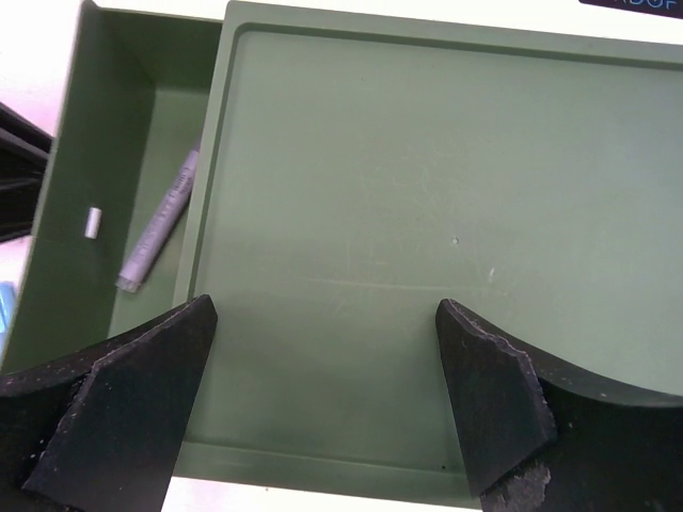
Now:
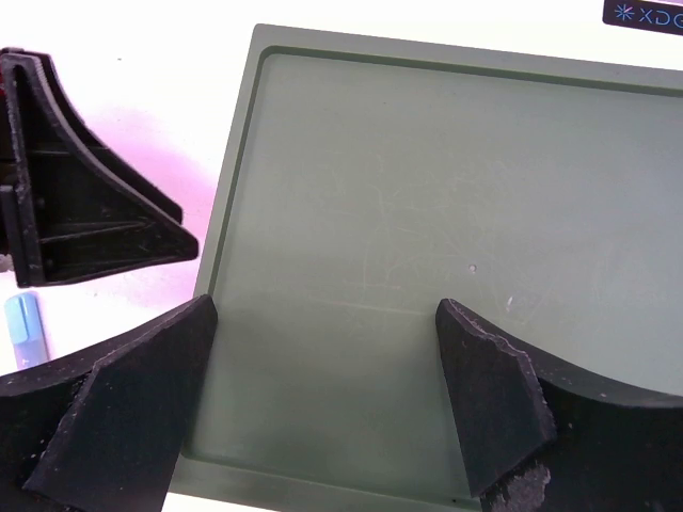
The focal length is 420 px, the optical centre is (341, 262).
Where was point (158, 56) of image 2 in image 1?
hidden
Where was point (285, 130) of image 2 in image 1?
[264, 109]
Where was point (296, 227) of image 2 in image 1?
[278, 207]
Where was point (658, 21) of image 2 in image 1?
[632, 1]
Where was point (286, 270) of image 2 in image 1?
[270, 250]
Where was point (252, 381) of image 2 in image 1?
[240, 361]
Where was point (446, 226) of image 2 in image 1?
[428, 201]
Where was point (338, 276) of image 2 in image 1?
[323, 255]
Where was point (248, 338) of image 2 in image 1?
[234, 319]
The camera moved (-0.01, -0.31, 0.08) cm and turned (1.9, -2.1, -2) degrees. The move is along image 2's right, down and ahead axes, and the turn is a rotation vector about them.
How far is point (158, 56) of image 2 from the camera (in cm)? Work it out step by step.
Match in image 1: hidden, so can't triangulate
Depth ≈ 42.3 cm
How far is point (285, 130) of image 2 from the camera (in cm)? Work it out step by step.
Match in image 1: (264, 109)
Lens distortion: small
With the camera's turn undone = (264, 109) rotated by (-1.9, 2.1, 2) degrees = (286, 123)
Disparity in y = 123 - 130 = -7 px, too small to triangulate
Depth ≈ 16.5 cm
